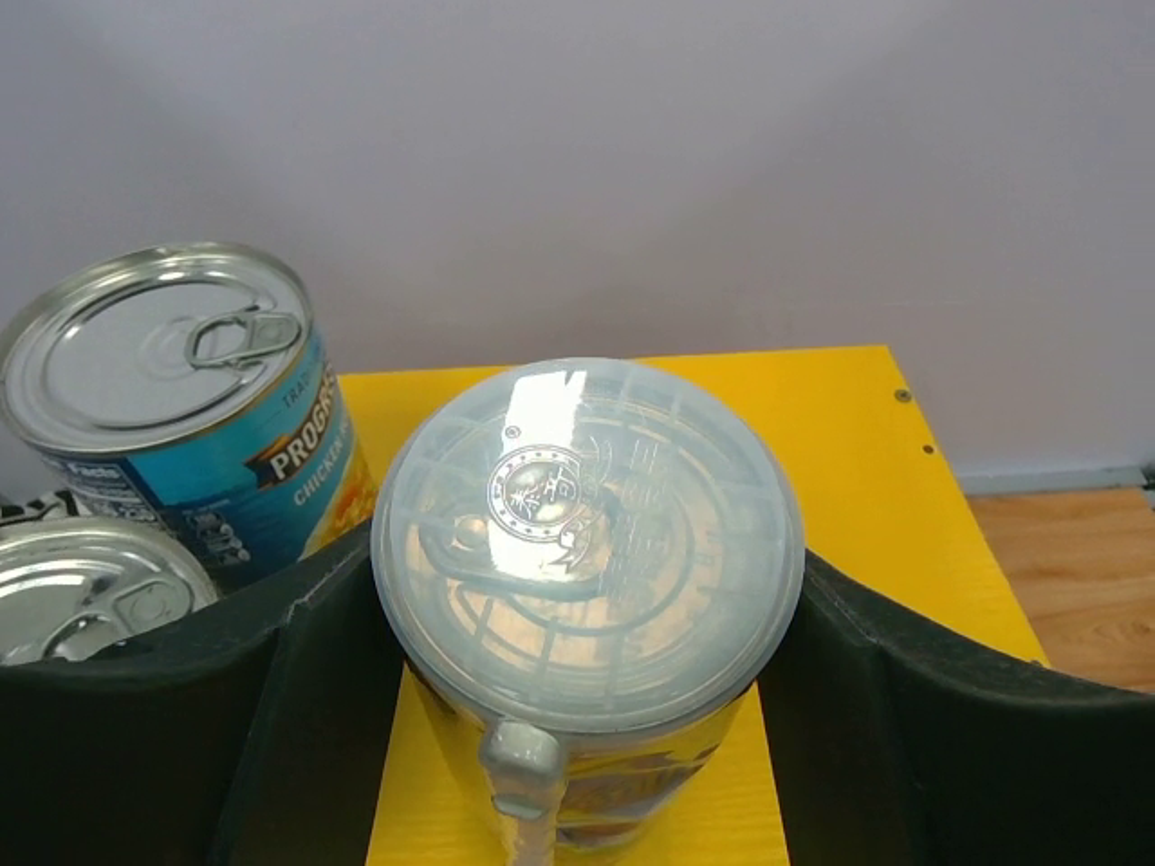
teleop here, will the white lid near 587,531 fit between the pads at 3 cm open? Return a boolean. false
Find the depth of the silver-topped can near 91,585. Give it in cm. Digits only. 15.1
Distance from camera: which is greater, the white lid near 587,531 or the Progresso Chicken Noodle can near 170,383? Progresso Chicken Noodle can
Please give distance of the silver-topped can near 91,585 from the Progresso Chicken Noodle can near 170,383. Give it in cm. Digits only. 6.2
